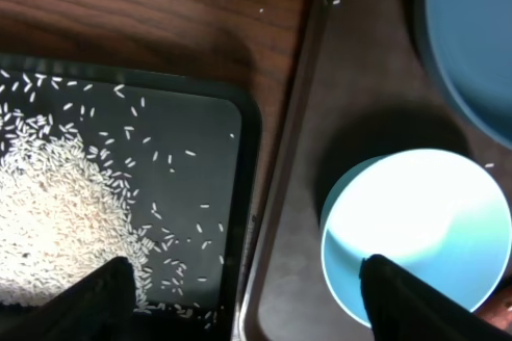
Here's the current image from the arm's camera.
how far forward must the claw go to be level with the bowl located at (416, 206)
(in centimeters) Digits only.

13.6

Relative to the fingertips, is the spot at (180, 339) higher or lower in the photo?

lower

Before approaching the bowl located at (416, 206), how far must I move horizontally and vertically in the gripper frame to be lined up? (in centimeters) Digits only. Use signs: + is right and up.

12.7, -7.2

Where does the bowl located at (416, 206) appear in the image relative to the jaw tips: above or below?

above

